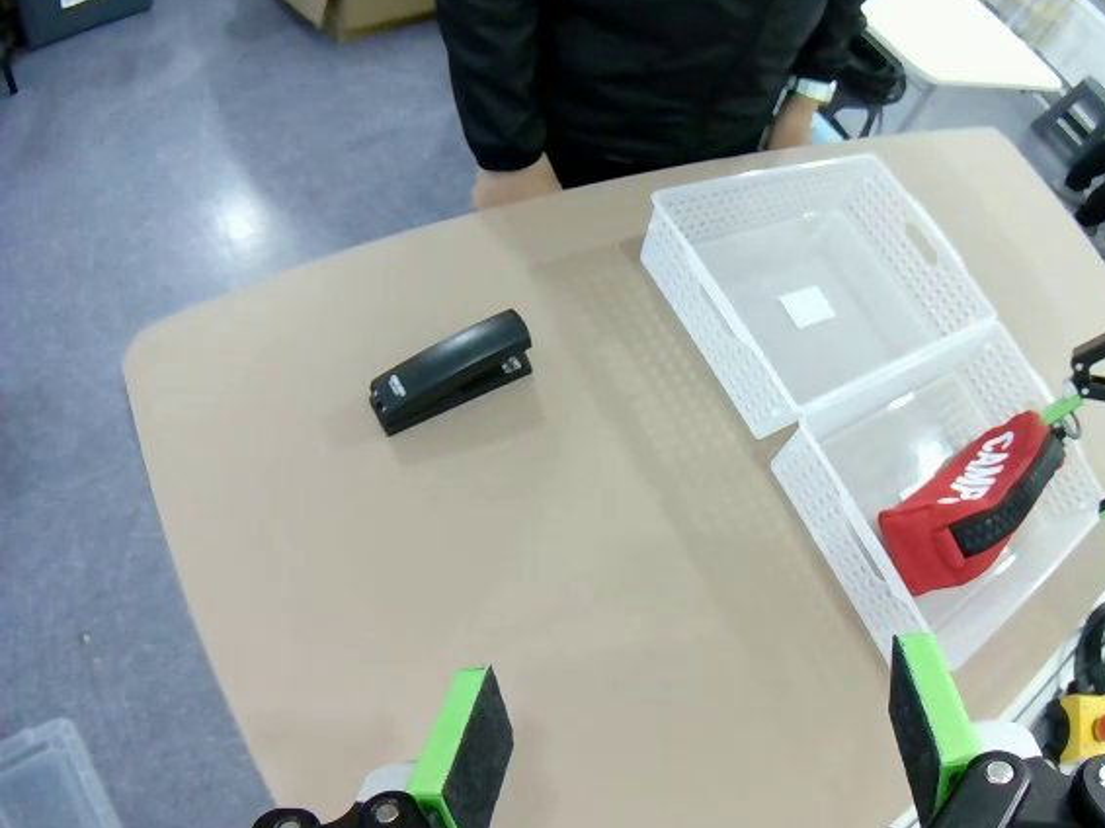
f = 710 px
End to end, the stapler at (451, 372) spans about twelve centimetres.
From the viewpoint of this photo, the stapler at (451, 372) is forty-six centimetres away.
